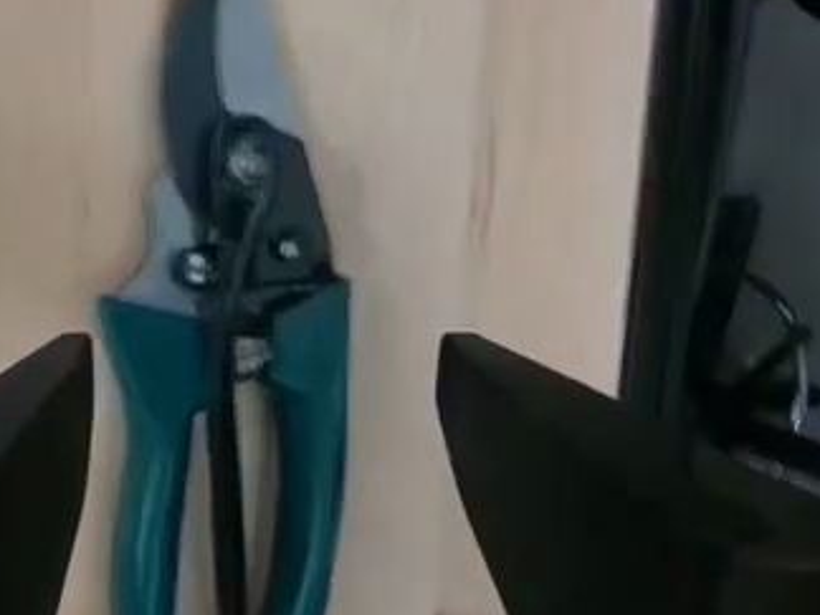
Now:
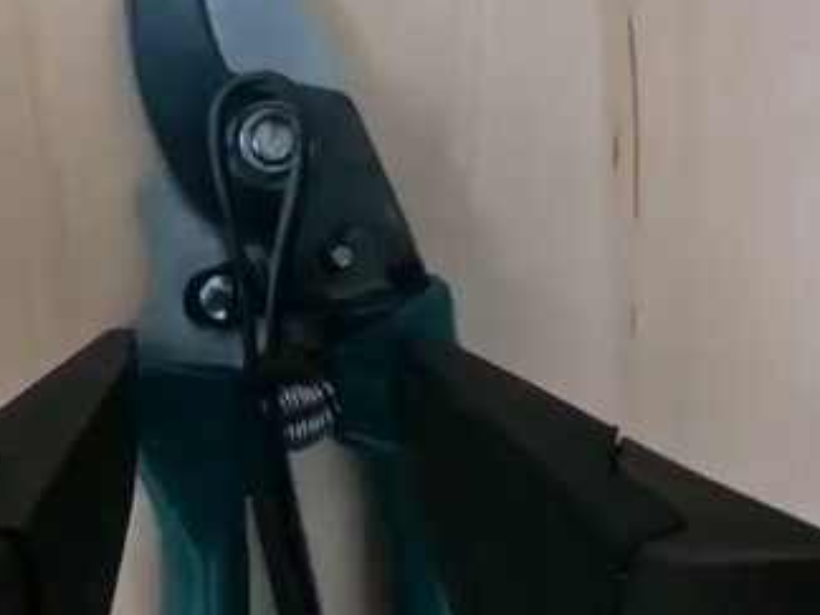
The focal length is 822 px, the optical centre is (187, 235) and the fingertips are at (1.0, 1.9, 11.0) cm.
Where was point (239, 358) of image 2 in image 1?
[204, 313]
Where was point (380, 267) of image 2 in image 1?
[309, 262]
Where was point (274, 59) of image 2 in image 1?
[261, 109]
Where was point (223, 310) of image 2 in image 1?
[199, 276]
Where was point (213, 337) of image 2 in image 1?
[188, 296]
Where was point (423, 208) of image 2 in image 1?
[342, 225]
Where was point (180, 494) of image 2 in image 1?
[151, 401]
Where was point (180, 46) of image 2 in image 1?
[199, 80]
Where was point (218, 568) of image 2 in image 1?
[171, 464]
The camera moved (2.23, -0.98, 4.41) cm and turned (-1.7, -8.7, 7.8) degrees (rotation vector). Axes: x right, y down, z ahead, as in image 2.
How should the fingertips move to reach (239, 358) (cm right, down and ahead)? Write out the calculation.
Same point in image 1: (204, 313)
Lens distortion: small
Corrected for the turn = (204, 313) rotated by (1.7, 8.7, -7.8) degrees = (339, 278)
Disparity in x = 339 − 239 = 100 px
Pixels from centre = 339 − 187 = 152 px
Depth = (focal length × move right − pixels from centre × move ahead) / disparity = (822 × 2.23 − 152 × 4.41) / 100 = (1833.06 − 670.32) / 100 = 1162.74 / 100 = 11.6 cm
Right of the camera = (x − centre x) × depth / focal length = (239 − 187) × 11.6 / 822 = 0.7 cm
Down from the camera = (y − centre y) × depth / focal length = (358 − 235) × 11.6 / 822 = 1.7 cm
From the fingertips = (right, down, depth) − fingertips = (0.7, 1.7, 11.6) − (1.0, 1.9, 11.0) = (-0.3, -0.2, 0.6) cm
Between the fingers? maybe
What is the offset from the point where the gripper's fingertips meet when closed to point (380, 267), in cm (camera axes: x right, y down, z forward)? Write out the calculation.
Same point in image 1: (309, 262)
Lens distortion: small
Corrected for the turn = (309, 262) rotated by (1.7, 8.7, -7.8) degrees = (441, 212)
Disparity in x = 441 − 380 = 61 px
Pixels from centre = 441 − 187 = 254 px
Depth = (focal length × move right − pixels from centre × move ahead) / disparity = (822 × 2.23 − 254 × 4.41) / 61 = (1833.06 − 1120.14) / 61 = 712.92 / 61 = 11.7 cm
Right of the camera = (x − centre x) × depth / focal length = (380 − 187) × 11.7 / 822 = 2.7 cm
Down from the camera = (y − centre y) × depth / focal length = (267 − 235) × 11.7 / 822 = 0.5 cm
From the fingertips = (right, down, depth) − fingertips = (2.7, 0.5, 11.7) − (1.0, 1.9, 11.0) = (1.7, -1.4, 0.7) cm
Between the fingers? maybe
